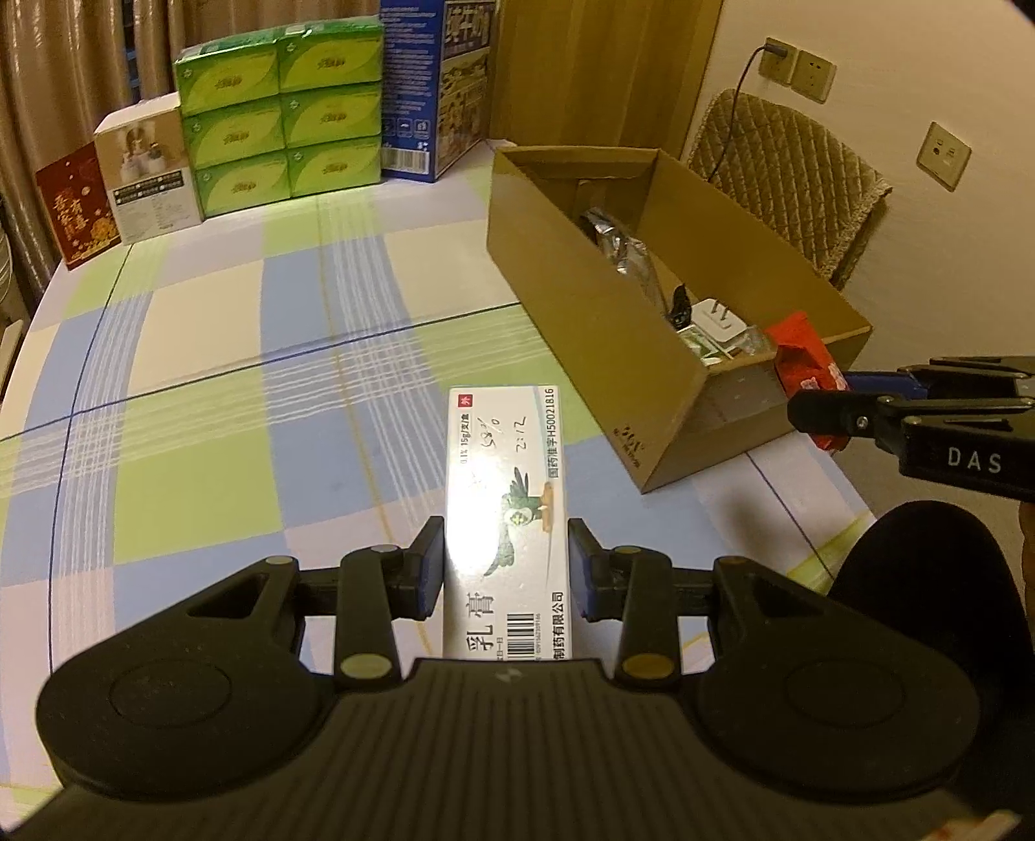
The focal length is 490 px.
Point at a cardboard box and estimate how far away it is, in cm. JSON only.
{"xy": [504, 591], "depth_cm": 12.6}
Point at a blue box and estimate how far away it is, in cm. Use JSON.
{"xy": [436, 42], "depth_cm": 44.4}
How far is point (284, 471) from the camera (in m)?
0.335
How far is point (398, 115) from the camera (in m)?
0.535
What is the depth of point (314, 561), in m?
0.297
